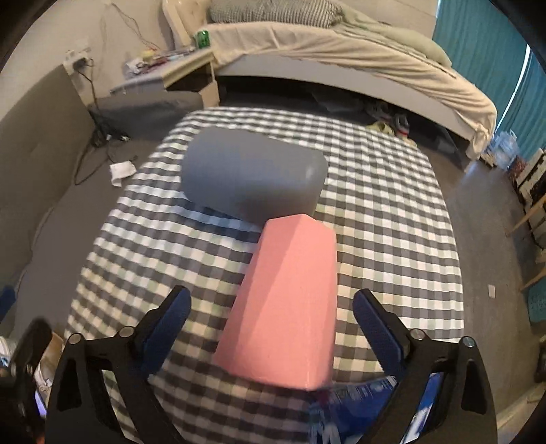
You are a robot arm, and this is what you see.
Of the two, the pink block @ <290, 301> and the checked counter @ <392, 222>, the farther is the checked counter.
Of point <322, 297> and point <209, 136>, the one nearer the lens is point <322, 297>.
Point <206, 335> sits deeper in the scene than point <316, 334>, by 0.046 m.
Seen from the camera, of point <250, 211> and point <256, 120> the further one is point <256, 120>.
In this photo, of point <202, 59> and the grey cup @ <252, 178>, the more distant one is point <202, 59>.
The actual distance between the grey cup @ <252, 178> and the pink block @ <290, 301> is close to 0.080 m.
